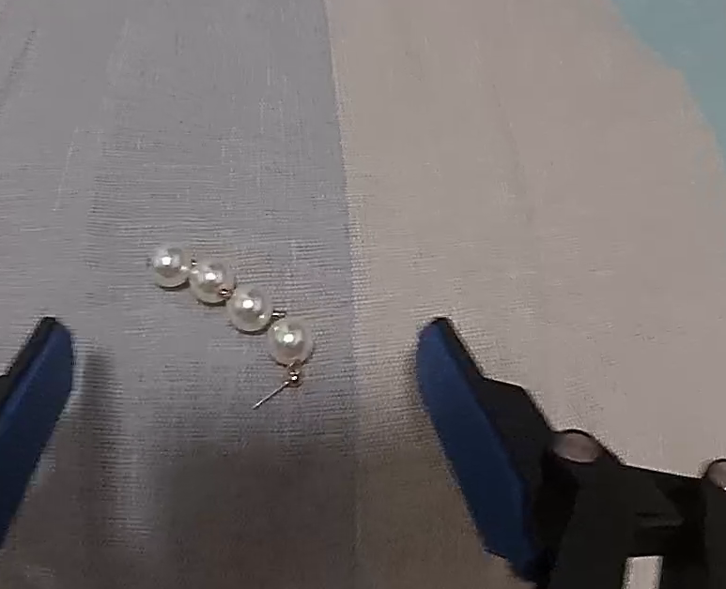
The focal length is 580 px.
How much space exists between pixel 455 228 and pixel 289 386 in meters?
0.07

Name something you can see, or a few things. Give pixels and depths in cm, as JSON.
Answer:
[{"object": "pearl earring", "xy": [237, 304], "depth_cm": 14.5}]

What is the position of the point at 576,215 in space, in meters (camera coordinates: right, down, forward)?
(0.068, -0.022, 0.174)

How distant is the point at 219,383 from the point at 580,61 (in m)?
0.18

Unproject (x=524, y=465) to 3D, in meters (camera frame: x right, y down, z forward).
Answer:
(0.024, 0.026, 0.082)

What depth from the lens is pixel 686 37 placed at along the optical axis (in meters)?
0.23

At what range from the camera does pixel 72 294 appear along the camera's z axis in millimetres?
141

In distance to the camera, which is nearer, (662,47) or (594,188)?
(594,188)

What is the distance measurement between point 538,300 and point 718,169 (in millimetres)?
105

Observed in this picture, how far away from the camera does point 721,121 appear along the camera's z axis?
203 mm

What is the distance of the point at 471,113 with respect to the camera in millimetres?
186

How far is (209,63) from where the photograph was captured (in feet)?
0.60

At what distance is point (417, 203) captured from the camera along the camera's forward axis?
168 millimetres

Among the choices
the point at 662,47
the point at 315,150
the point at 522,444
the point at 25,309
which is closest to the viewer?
the point at 522,444

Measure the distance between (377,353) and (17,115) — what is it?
13.9cm

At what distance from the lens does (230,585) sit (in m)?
0.12

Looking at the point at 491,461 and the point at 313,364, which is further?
the point at 313,364

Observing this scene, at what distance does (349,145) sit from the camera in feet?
0.57
